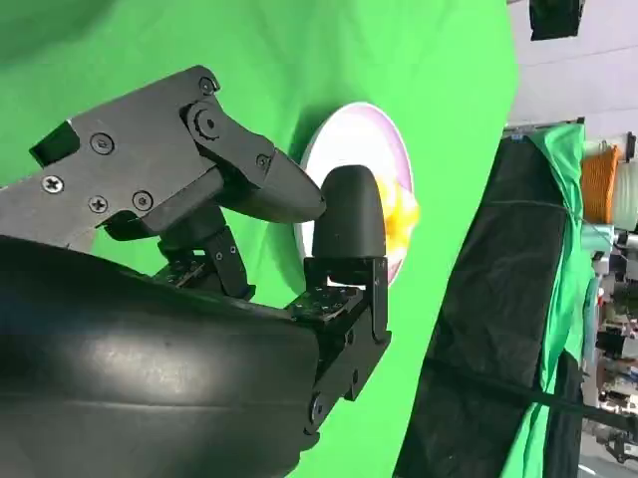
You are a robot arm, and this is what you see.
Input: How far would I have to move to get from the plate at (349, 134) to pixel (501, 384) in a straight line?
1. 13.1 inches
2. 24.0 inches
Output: 2
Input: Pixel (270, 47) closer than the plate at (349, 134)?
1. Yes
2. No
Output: 1
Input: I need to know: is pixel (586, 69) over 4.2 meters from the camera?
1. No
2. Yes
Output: 1
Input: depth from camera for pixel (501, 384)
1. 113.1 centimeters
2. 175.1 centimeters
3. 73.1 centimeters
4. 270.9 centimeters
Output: 3
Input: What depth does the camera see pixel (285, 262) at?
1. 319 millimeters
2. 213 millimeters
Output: 1
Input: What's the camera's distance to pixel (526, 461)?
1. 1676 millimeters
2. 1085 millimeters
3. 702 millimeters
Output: 3
